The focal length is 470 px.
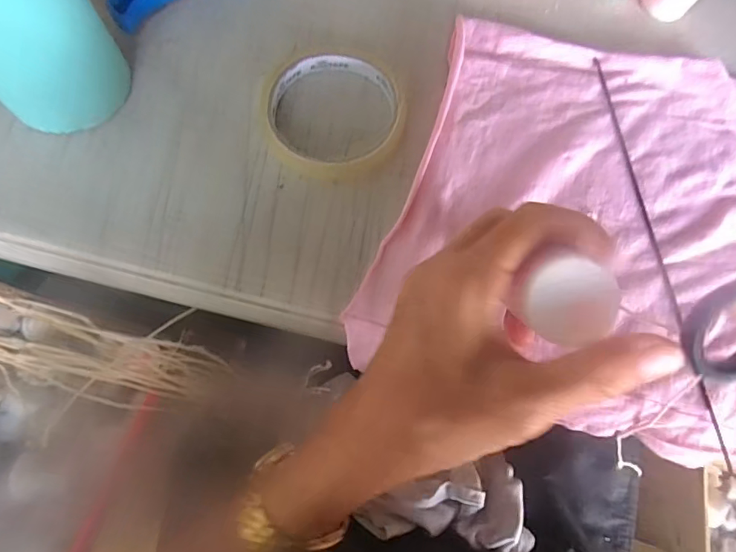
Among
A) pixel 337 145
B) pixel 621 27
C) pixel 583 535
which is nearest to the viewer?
pixel 337 145

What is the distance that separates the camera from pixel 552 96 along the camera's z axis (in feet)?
0.995

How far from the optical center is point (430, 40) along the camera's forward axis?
0.318 metres

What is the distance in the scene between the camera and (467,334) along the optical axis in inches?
6.63

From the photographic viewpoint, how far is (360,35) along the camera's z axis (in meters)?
0.317

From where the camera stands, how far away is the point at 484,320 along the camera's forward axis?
0.557 ft

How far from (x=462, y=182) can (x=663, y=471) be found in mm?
544

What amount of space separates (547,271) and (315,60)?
212mm

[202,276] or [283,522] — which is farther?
[202,276]

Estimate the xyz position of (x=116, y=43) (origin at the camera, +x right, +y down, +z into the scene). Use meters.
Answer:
(-0.156, -0.144, 0.294)

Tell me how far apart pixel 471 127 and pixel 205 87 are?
16.6cm

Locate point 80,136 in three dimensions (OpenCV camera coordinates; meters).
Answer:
(-0.171, -0.083, 0.282)

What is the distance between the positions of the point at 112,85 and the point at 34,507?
12.58 inches

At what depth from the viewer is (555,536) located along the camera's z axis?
37.8cm

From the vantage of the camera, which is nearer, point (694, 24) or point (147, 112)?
point (147, 112)

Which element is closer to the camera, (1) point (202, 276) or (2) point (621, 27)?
(1) point (202, 276)

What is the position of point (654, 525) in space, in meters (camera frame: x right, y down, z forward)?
(0.360, 0.314, 0.597)

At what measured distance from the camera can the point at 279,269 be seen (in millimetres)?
263

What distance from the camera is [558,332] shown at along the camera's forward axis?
176 millimetres

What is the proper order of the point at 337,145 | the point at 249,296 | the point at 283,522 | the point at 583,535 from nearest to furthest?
the point at 283,522
the point at 249,296
the point at 337,145
the point at 583,535

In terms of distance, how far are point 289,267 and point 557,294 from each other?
145 mm

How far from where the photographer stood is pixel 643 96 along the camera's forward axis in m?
0.308

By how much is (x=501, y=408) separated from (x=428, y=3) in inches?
11.41
